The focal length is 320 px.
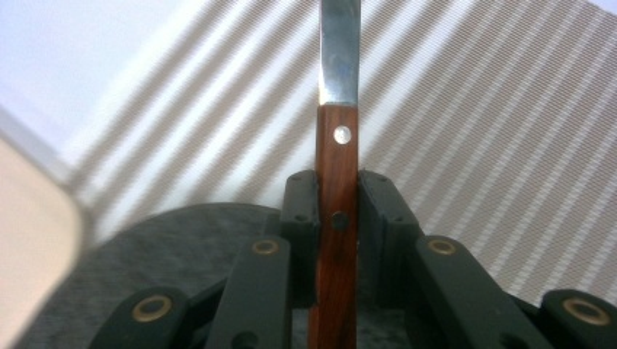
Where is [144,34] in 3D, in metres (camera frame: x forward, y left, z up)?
(0.205, 0.107, 0.092)

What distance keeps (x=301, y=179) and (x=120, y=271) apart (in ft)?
0.407

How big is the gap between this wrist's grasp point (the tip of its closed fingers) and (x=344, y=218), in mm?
27

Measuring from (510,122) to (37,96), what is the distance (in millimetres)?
290

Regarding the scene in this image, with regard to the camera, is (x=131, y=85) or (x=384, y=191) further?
(x=131, y=85)

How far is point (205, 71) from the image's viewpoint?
0.641 ft

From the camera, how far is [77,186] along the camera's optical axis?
18.8 cm

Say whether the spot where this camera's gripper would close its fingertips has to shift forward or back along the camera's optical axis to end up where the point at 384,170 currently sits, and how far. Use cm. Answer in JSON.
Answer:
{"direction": "forward", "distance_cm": 6.3}

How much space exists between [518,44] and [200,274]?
0.218m

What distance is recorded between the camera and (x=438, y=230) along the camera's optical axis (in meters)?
0.168

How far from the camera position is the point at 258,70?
0.192 metres

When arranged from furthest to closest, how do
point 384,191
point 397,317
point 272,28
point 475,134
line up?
1. point 272,28
2. point 475,134
3. point 397,317
4. point 384,191

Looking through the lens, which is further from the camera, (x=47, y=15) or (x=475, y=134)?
(x=47, y=15)

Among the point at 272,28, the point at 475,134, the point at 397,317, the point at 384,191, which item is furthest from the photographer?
the point at 272,28

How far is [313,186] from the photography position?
8.3 centimetres

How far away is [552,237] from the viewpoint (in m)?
0.163

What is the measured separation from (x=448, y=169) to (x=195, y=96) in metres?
0.154

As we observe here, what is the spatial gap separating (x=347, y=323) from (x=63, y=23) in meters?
0.259

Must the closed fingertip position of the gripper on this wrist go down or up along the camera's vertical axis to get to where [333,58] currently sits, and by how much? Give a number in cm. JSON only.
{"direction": "up", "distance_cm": 4.0}

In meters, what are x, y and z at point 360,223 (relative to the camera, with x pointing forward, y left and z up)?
(0.086, -0.014, -0.013)

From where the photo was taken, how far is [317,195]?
7.9 cm

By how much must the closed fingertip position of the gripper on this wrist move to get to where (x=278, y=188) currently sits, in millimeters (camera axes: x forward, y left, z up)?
(66, 25, -1)

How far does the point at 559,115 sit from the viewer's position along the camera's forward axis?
0.570 feet

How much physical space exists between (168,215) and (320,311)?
0.104 metres

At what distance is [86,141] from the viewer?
0.194m

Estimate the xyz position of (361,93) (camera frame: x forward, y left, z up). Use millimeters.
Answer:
(184, -31, 47)

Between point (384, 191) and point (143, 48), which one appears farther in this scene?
point (143, 48)
